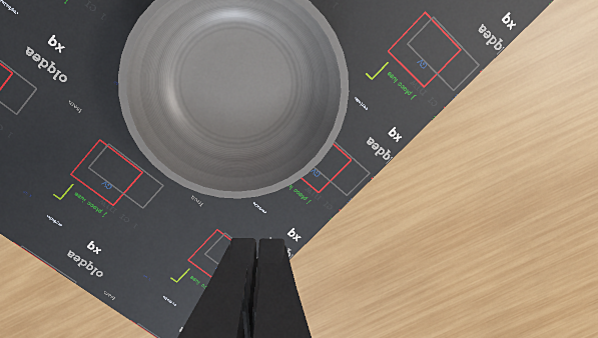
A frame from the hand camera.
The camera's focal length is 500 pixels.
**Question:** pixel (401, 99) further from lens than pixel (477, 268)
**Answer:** Nope

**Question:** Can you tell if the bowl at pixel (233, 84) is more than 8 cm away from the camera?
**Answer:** Yep

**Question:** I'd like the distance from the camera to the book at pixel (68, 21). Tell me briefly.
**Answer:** In camera coordinates, the book at pixel (68, 21) has a depth of 19.0 cm.

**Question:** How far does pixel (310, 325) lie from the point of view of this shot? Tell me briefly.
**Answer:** In camera coordinates, pixel (310, 325) has a depth of 27.3 cm.

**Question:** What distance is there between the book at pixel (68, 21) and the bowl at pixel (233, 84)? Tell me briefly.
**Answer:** From the book at pixel (68, 21) to the bowl at pixel (233, 84) it is 6.8 cm.

